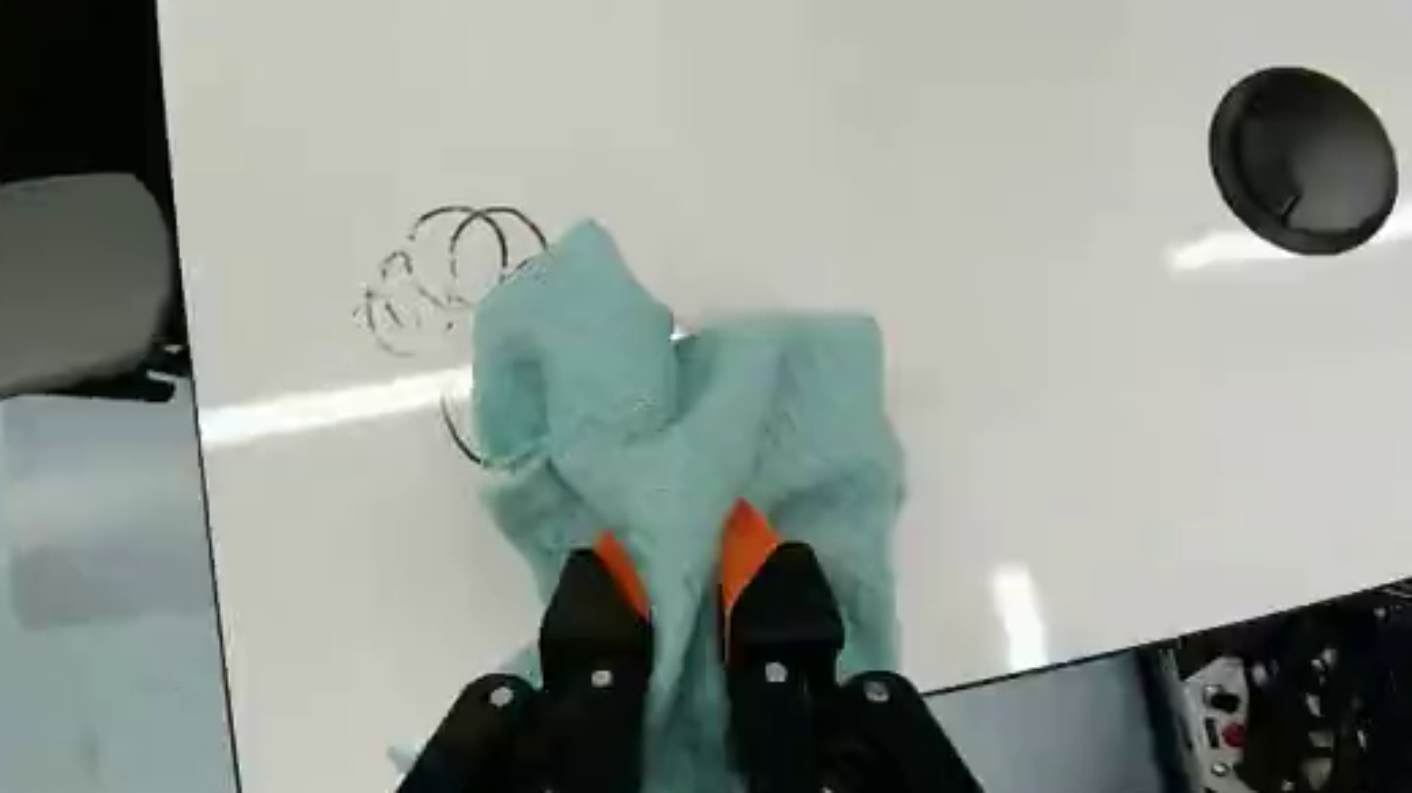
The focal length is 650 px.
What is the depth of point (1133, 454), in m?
0.27
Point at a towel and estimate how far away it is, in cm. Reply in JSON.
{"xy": [617, 427], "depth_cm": 16.3}
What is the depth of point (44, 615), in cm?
100.7
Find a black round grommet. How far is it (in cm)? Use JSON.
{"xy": [1304, 169], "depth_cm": 28.6}
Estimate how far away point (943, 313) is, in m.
0.28
